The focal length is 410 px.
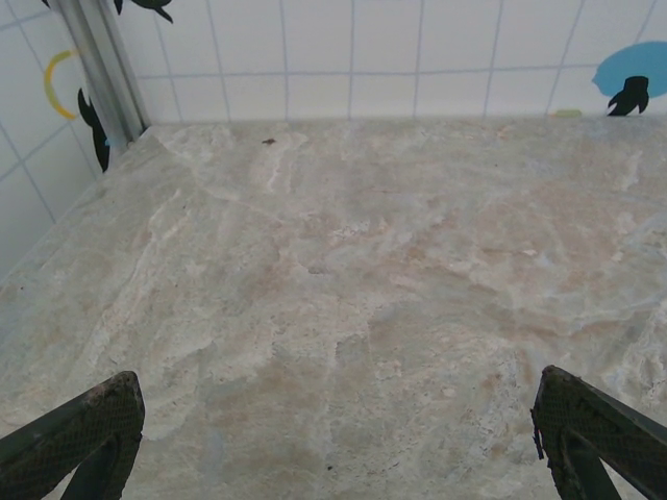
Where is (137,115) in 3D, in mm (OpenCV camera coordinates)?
(-231, -162, 480)

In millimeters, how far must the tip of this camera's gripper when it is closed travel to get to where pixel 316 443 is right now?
103

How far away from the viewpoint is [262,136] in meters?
0.422

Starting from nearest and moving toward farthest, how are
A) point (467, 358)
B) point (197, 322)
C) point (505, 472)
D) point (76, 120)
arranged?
point (505, 472) → point (467, 358) → point (197, 322) → point (76, 120)

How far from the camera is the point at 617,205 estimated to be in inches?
11.88

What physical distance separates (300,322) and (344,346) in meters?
0.030

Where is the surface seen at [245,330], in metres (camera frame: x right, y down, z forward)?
(-0.050, 0.045, 0.233)

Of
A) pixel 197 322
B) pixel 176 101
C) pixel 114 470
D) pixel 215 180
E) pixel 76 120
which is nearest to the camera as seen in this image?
pixel 114 470

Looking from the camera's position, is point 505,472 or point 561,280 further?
point 561,280

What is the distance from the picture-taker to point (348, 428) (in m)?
0.188

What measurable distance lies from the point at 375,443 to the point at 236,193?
233 mm

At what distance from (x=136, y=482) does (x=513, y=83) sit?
486 mm

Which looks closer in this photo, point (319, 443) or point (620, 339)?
point (319, 443)

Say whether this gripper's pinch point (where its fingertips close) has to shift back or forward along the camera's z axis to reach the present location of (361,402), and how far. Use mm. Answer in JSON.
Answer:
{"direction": "forward", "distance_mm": 101}

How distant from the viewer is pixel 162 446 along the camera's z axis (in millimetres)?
185

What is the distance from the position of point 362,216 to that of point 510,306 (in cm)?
12.4

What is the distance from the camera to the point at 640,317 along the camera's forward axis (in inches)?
8.86

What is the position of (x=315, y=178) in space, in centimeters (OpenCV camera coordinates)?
(-1.5, -6.3, 35.4)

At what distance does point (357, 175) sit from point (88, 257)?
0.719ft

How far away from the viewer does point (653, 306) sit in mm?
230

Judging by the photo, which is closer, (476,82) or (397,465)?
(397,465)

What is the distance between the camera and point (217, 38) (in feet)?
1.432

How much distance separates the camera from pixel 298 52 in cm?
44.1

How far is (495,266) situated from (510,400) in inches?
3.72

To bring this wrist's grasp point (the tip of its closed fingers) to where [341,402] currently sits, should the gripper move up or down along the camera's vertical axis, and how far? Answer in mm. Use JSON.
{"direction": "down", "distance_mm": 40}

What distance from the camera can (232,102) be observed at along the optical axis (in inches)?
18.99

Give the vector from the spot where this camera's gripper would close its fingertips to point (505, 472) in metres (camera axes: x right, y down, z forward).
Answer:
(0.072, 0.059, 0.074)
